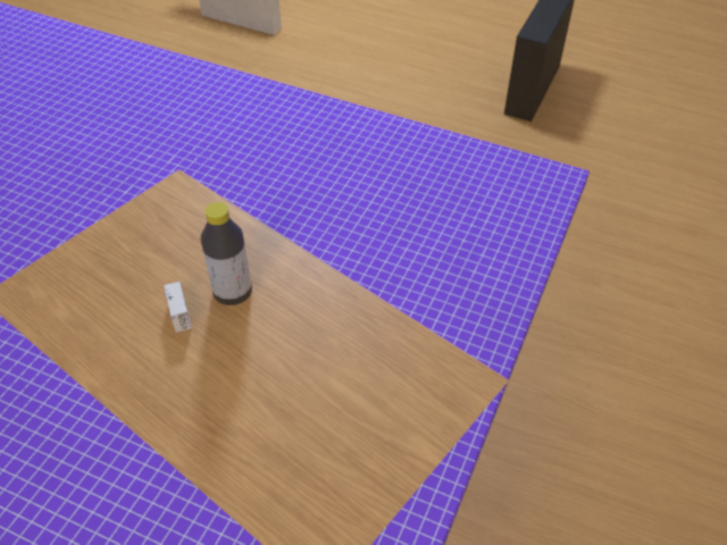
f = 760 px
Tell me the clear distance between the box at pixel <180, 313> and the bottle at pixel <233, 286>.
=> ~0.040 m
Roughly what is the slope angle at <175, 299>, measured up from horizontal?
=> ~0°
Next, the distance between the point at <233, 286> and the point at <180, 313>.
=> ~0.081 m
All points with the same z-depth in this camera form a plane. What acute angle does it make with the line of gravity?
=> ~48°
